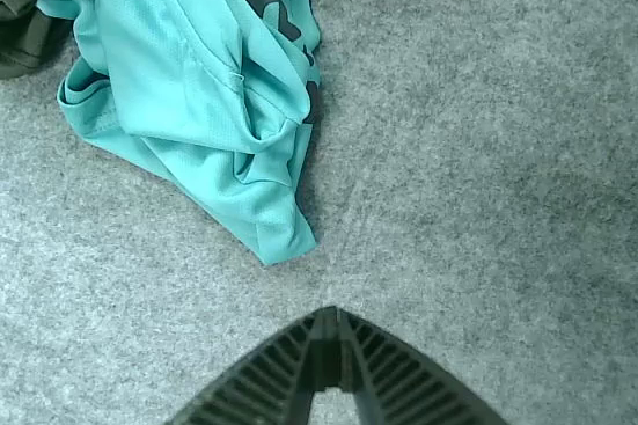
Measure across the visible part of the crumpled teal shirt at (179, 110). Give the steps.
True size ≈ 12.1 cm
Endpoints: (63, 110), (313, 110)
Size in the image = 313 - 63 = 250 px
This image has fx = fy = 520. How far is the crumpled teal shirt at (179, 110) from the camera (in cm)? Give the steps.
Distance = focal length · true size / size in the image = 520 · 12.1 / 250 = 25.2 cm
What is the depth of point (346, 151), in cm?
27.0
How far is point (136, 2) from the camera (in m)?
0.230
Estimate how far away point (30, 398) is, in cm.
27.8
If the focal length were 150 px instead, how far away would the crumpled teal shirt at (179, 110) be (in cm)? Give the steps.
Distance = focal length · true size / size in the image = 150 · 12.1 / 250 = 7.3 cm
